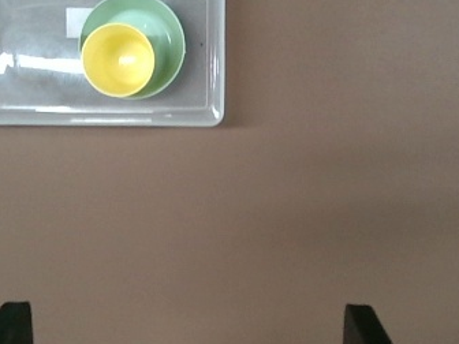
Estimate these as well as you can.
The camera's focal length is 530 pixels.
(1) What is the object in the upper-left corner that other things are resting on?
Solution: It is a shiny clear or silvery tray with rounded corners.
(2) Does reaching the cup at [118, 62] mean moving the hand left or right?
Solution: left
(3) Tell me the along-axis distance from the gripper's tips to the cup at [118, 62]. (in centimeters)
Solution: 42.2
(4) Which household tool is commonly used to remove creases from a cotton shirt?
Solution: An iron
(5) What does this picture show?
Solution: A yellow bowl or cup sits inside a green bowl on a clear or silvery tray, on a plain brown surface, with two dark gripper tips at the bottom edge.
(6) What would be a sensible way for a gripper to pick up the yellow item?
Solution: Pinch it gently by its rim.
